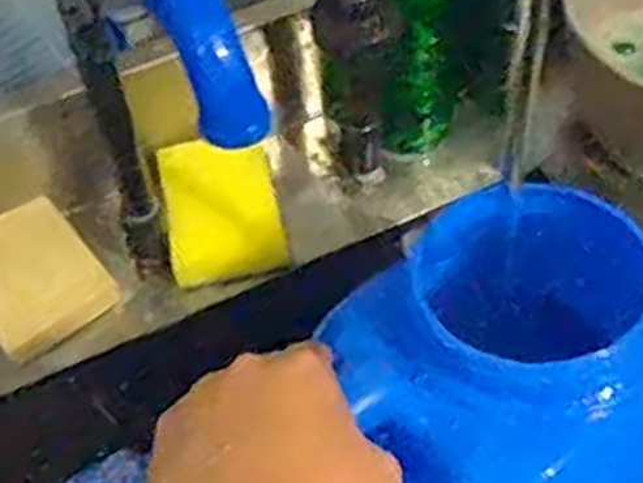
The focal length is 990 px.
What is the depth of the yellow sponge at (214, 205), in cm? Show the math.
Endpoints: (198, 139), (229, 281)
Real span ≈ 9.4 cm
Apparent span = √((229 − 198)² + (281 − 139)²) = 145 px
Depth = focal length × real span ÷ apparent span = 990 × 9.4 ÷ 145 = 64.2 cm
